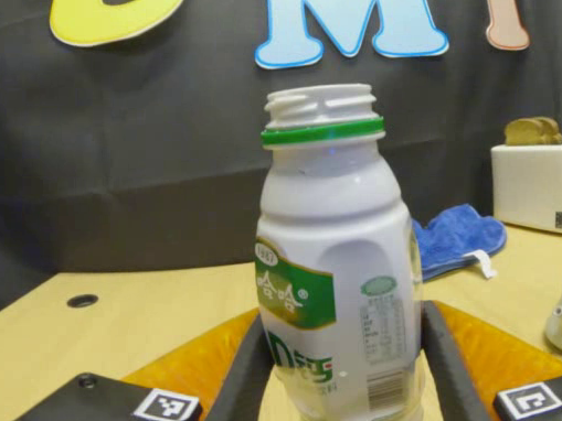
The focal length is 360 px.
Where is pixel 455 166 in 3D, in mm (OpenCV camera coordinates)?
(344, -91, 631)

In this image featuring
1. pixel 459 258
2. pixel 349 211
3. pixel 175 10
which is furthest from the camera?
pixel 175 10

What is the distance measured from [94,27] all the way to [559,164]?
90.9 cm

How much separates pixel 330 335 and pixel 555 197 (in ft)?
1.837

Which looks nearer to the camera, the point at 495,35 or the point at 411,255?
the point at 411,255

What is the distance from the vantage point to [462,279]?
0.422 m

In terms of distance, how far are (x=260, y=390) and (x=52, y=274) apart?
0.752 m

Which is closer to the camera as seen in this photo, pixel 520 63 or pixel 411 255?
pixel 411 255

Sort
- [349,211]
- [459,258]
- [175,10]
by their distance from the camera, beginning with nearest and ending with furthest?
[349,211] → [459,258] → [175,10]

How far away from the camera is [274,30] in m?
0.571

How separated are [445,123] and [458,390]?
2.126ft

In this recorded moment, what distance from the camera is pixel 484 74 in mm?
595

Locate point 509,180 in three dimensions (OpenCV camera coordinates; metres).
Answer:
(0.422, -0.051, 0.556)

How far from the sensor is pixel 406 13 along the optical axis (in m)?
0.557

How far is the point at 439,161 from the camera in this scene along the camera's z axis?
0.626 meters

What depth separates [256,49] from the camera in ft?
1.887

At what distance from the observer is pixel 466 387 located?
0.256 ft

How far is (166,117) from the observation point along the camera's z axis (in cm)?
59.5

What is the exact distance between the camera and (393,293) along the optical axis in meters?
0.102

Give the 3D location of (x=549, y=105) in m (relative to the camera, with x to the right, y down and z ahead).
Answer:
(0.621, -0.259, 0.611)

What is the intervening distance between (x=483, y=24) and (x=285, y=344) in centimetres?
80.7

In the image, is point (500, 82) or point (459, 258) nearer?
point (459, 258)

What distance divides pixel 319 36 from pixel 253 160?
0.949 feet
